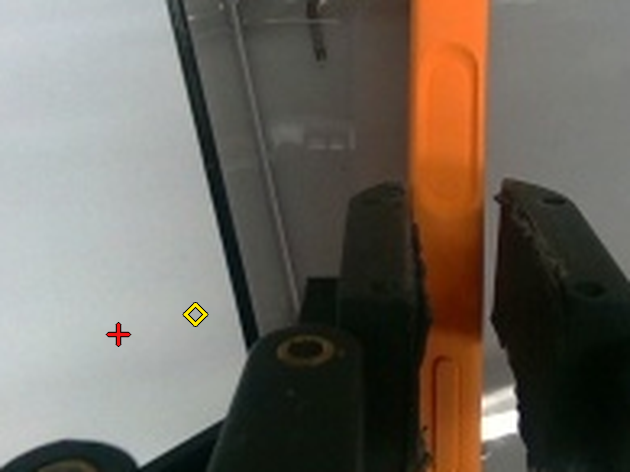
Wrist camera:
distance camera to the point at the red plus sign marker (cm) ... 18.5
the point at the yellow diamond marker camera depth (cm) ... 18.5
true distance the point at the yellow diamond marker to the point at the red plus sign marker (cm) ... 2.0
